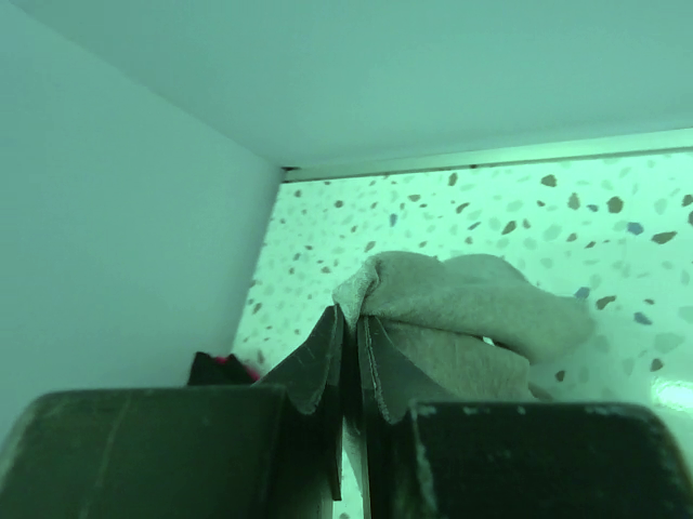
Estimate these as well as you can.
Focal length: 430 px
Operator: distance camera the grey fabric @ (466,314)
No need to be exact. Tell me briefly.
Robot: Approximately 0.17 metres.
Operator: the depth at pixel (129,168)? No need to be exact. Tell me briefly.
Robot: It's roughly 0.66 metres from the lens.
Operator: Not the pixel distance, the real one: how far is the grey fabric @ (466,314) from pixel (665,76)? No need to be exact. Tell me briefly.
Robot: Looks like 0.36 metres.
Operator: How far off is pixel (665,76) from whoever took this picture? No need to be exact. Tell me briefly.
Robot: The camera is 0.37 metres from pixel (665,76).
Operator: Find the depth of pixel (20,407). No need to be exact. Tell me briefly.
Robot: Depth: 0.58 metres.
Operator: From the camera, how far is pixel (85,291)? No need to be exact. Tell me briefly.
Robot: Approximately 0.63 metres.
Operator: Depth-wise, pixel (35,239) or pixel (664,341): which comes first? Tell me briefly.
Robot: It looks like pixel (664,341) is nearer.
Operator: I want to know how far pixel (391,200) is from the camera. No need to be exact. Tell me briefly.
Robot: It's roughly 0.64 metres from the lens.
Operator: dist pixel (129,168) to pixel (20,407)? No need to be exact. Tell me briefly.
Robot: Roughly 0.37 metres.
